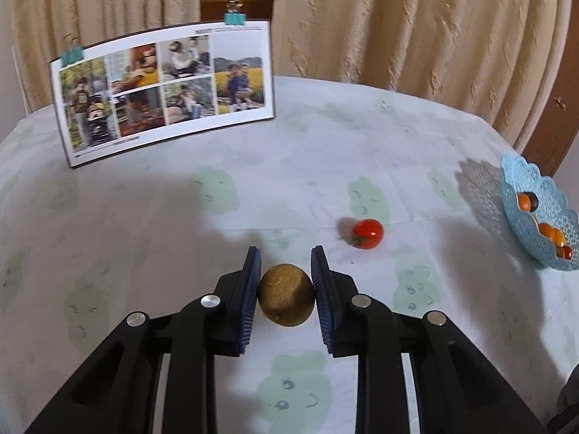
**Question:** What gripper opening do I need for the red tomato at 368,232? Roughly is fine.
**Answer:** 3 centimeters

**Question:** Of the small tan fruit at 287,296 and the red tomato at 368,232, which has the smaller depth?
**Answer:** the small tan fruit

